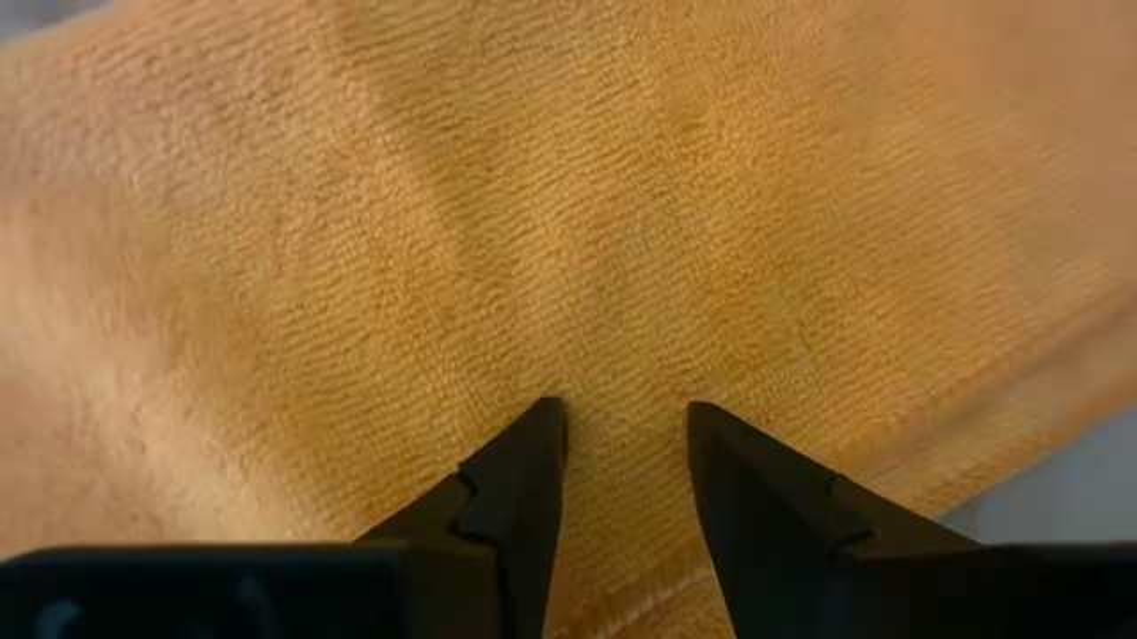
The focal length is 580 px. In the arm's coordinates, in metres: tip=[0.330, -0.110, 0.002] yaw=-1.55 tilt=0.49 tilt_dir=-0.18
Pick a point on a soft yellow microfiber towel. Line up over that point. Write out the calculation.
Soft yellow microfiber towel: at (384, 215)
Where the gripper would land: (626, 424)
Gap right in the image ≈ -0.045 m
Gap up in the image ≈ 0.039 m
Image right, in the arm's axes = (cos(yaw), sin(yaw)) = (cos(-1.55), sin(-1.55)) = (0.021, -1.000)
Image up, in the arm's axes = (-sin(yaw), cos(yaw)) = (1.000, 0.021)
Move = gap right * image right + gap up * image up = -0.045 * (0.021, -1.000) + 0.039 * (1.000, 0.021) = (0.038, 0.046) m
Goal = tip + move = (0.330, -0.110) + (0.038, 0.046) = (0.368, -0.064) m
Length of the move = sqrt(0.038^2 + 0.046^2) = 0.060 m
Lined up already (within 0.02 m)? 0.060 >= 0.02, so no
